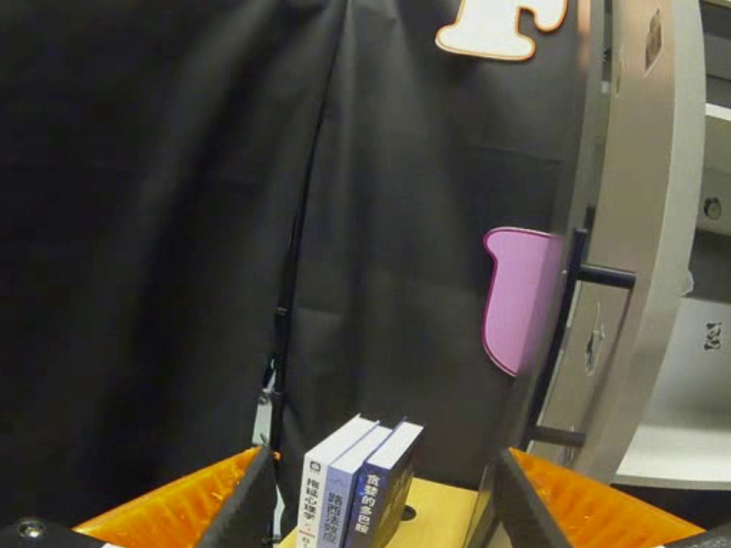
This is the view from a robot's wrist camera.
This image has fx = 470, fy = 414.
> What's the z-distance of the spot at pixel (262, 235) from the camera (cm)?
71.3 cm
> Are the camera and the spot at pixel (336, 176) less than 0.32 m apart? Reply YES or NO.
NO
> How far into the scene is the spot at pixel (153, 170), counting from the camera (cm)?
50.9 cm
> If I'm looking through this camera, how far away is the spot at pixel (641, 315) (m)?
0.165 m
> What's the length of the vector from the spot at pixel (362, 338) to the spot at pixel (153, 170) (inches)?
19.2 in
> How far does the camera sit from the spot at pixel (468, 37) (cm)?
67.8 cm
